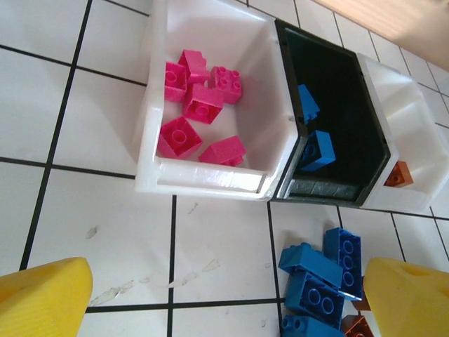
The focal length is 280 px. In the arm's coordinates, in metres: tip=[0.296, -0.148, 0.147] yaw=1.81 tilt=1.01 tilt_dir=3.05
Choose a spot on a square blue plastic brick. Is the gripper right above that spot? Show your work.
Square blue plastic brick: at (342, 246)
Where the gripper would land: (140, 291)
Gap right in the image ~ 0.192 m
Gap up in the image ~ 0.048 m
Image right, in the arm's axes = (cos(yaw), sin(yaw)) = (cos(1.81), sin(1.81)) = (-0.237, 0.972)
Image up, in the arm's axes = (-sin(yaw), cos(yaw)) = (-0.972, -0.237)
Move = gap right * image right + gap up * image up = 0.192 * (-0.237, 0.972) + 0.048 * (-0.972, -0.237) = (-0.092, 0.175) m
Goal = tip + move = (0.296, -0.148) + (-0.092, 0.175) = (0.204, 0.027) m
Distance to move = sqrt((-0.092)**2 + 0.175**2) = 0.198 m
Lined up (within 0.02 m)? 0.198 >= 0.02, so no
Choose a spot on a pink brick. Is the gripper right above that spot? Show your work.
Pink brick: at (203, 102)
Where the gripper would land: (140, 291)
Gap right in the image ~ 0.029 m
Gap up in the image ~ 0.161 m
Image right, in the arm's axes = (cos(yaw), sin(yaw)) = (cos(1.81), sin(1.81)) = (-0.237, 0.972)
Image up, in the arm's axes = (-sin(yaw), cos(yaw)) = (-0.972, -0.237)
Move = gap right * image right + gap up * image up = 0.029 * (-0.237, 0.972) + 0.161 * (-0.972, -0.237) = (-0.163, -0.010) m
Goal = tip + move = (0.296, -0.148) + (-0.163, -0.010) = (0.133, -0.158) m
Distance to move = sqrt((-0.163)**2 + (-0.010)**2) = 0.163 m
Lined up (within 0.02 m)? 0.163 >= 0.02, so no
